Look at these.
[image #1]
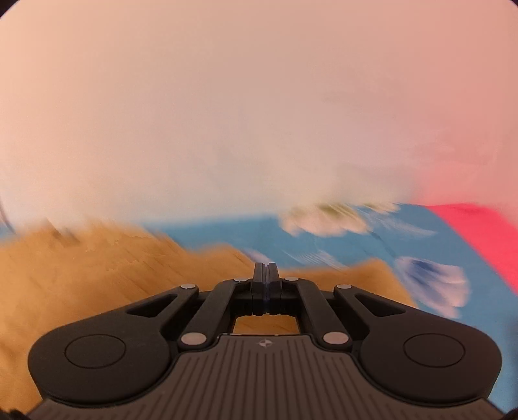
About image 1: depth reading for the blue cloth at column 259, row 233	0.376 m
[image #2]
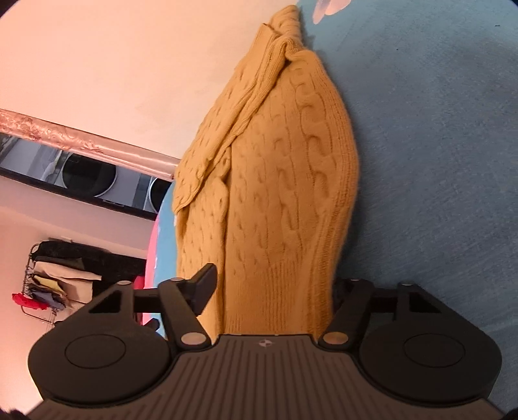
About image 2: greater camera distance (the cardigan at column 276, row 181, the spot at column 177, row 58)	the spot at column 177, row 58
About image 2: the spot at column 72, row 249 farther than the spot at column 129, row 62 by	0.906 m
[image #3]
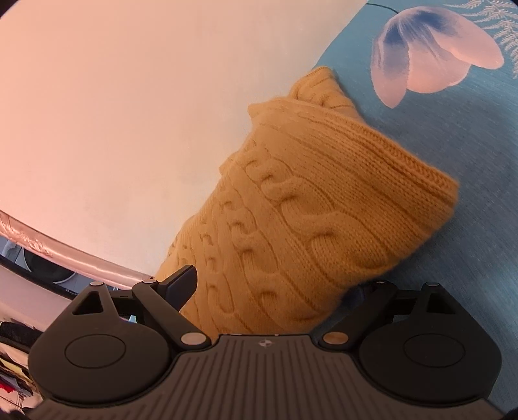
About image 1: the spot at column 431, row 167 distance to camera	0.403 m
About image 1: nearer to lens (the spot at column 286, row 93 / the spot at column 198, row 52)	the spot at column 198, row 52
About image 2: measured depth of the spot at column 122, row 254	1.567 m
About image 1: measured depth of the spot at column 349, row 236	0.352 m
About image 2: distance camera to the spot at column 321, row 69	0.187 m
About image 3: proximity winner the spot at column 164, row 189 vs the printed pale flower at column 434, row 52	the printed pale flower at column 434, row 52
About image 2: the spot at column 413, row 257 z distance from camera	0.103 m
